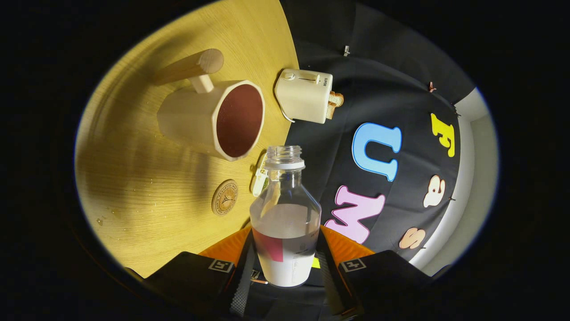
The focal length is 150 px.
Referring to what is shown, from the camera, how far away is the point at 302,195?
0.11 m

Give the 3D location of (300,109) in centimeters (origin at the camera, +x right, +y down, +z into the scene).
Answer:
(3.6, -20.9, 43.3)

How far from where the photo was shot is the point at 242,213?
1.152 feet

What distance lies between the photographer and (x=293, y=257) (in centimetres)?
9.9

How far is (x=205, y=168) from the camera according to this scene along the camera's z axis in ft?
0.71

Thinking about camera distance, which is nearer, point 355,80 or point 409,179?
point 409,179

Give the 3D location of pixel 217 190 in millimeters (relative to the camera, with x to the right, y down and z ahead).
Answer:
(-131, 51, 245)

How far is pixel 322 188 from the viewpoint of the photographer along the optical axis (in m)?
0.71

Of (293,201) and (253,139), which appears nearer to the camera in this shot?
(293,201)

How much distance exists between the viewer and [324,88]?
32.5 cm

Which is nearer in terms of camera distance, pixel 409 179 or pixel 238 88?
pixel 238 88

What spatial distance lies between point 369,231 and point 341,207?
9.98 inches

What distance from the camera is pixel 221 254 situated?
0.08m

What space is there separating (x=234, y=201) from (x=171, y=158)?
0.19 m

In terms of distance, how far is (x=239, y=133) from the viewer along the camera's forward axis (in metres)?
0.14

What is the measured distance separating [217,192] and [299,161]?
20.2 cm

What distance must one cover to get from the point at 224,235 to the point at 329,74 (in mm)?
554
